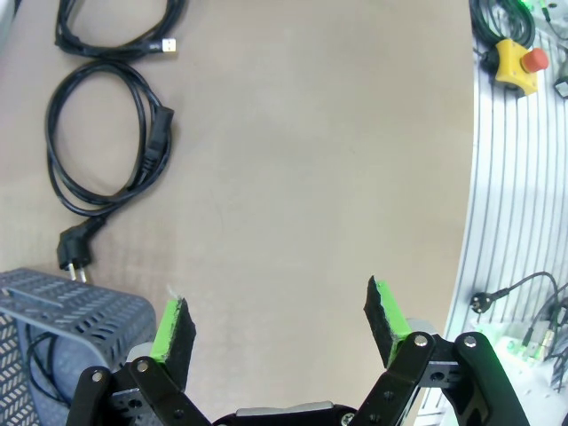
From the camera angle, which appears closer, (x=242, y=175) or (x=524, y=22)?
(x=242, y=175)

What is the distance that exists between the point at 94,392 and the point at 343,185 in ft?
0.862

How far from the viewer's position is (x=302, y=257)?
30.1cm

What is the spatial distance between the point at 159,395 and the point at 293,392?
0.278 meters

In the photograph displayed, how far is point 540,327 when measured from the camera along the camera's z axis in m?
0.438

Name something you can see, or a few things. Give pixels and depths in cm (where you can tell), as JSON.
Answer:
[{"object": "coiled black power cable", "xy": [102, 142]}, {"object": "thin black cord", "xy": [40, 372]}, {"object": "matching slate-blue basket", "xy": [80, 302], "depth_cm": 23.9}]

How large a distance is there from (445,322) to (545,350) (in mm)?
321

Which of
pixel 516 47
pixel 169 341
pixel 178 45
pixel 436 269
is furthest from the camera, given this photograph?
pixel 516 47

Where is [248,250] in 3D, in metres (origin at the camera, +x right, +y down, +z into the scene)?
(-0.035, 0.031, 0.298)

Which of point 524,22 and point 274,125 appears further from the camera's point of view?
point 524,22

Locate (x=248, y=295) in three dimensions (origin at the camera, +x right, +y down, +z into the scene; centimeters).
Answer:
(-3.6, 7.4, 30.1)

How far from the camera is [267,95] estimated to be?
28.9cm

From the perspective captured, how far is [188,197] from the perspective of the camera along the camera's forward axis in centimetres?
29.3

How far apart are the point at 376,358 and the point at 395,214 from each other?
15.5 centimetres

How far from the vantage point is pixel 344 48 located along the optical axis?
28.8cm

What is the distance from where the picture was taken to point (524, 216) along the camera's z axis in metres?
0.458

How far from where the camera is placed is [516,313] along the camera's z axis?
0.465 meters

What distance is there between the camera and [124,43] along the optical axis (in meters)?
0.277
